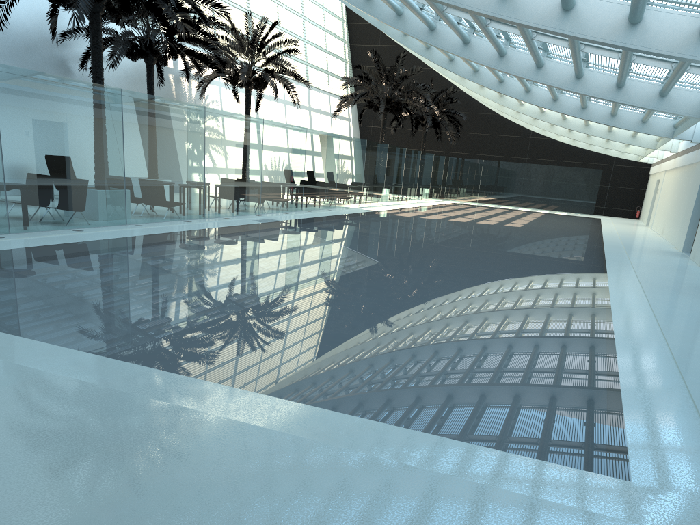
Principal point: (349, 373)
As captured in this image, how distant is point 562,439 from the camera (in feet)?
13.5

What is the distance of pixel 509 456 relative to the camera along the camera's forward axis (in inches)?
148

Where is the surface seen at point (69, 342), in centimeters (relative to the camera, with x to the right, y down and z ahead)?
(-242, -26, 514)

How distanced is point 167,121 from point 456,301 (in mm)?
8731

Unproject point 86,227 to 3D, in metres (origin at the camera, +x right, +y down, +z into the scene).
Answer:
(-5.17, -2.87, 11.69)

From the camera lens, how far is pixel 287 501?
2.98 metres

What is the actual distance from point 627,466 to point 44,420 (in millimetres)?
3629

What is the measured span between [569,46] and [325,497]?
1142 centimetres

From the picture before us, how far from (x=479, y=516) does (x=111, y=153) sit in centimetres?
1161

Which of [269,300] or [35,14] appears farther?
[35,14]

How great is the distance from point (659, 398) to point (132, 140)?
1141 centimetres

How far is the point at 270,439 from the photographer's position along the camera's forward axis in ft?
11.9

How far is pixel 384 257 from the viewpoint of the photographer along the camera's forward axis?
38.6 feet

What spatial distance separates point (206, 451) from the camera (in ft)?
11.1

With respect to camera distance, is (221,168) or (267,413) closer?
(267,413)

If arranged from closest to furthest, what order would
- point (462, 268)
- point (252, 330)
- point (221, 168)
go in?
point (252, 330), point (462, 268), point (221, 168)

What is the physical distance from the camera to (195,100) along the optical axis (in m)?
24.3

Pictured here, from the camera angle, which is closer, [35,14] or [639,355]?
[639,355]

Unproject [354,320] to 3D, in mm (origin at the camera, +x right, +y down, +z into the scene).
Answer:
(50, -593, 6732)

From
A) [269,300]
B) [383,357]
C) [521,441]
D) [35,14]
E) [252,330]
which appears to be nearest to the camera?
[521,441]

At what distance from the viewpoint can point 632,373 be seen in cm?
570

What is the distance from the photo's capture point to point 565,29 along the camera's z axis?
8.79m

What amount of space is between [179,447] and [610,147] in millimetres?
32408
